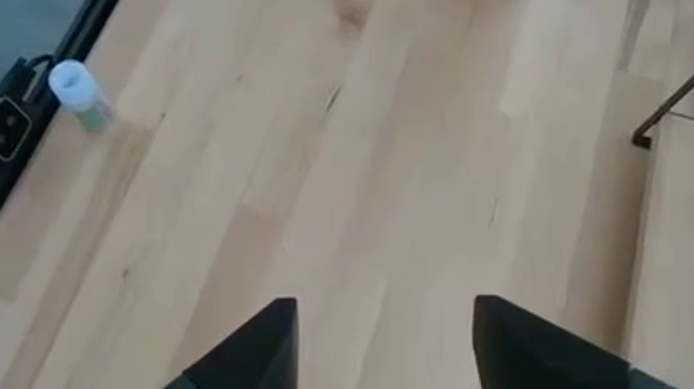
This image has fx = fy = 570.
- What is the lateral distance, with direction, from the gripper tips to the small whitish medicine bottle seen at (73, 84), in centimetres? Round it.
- Just about 22 cm left.
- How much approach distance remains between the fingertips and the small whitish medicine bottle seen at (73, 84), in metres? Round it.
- Roughly 0.38 m ahead of the tips.
